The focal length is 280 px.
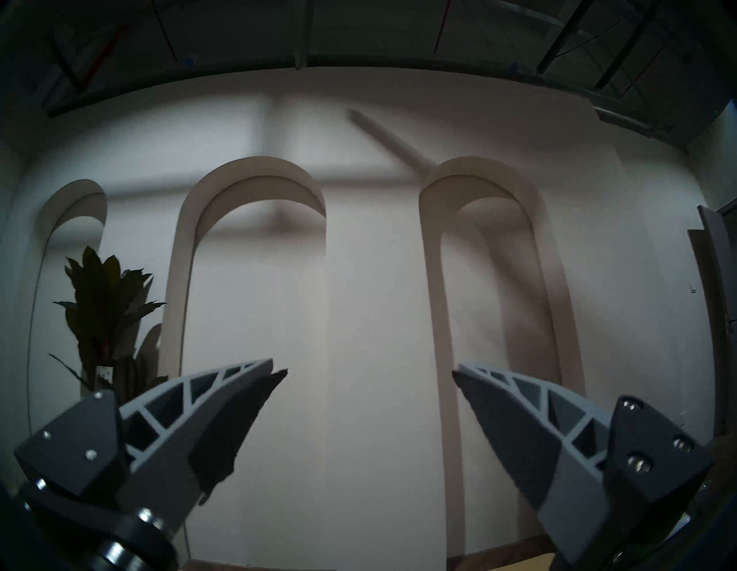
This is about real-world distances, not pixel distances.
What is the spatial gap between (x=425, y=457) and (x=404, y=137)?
1.715m

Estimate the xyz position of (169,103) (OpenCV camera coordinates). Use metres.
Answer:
(-1.337, -1.248, 1.641)

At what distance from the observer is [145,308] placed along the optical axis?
1.108 metres

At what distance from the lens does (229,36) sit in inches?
111.04

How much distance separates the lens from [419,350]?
1.288 metres

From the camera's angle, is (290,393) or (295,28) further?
(295,28)

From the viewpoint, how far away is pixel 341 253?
4.600 feet

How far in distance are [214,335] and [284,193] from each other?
92.2 centimetres

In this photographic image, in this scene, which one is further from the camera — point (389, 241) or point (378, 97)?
point (378, 97)

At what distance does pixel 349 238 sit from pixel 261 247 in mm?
542

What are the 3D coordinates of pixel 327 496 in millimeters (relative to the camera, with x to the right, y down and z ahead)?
(-158, 901, 1102)

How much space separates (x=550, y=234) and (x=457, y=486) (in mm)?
1472

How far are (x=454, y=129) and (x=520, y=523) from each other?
7.612 feet

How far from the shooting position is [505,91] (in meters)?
1.841

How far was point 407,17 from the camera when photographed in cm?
290.5

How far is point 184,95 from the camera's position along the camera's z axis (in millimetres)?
1667

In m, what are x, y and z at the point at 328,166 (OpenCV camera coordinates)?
(-0.205, -0.670, 1.544)

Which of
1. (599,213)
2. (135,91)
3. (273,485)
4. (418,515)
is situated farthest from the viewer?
(135,91)

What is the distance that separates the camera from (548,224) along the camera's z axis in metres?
1.561

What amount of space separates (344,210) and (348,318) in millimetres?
573

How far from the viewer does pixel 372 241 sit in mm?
1429

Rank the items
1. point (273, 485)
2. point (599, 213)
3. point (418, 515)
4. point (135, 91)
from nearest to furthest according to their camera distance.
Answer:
1. point (418, 515)
2. point (273, 485)
3. point (599, 213)
4. point (135, 91)

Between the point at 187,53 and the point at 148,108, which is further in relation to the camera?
the point at 187,53
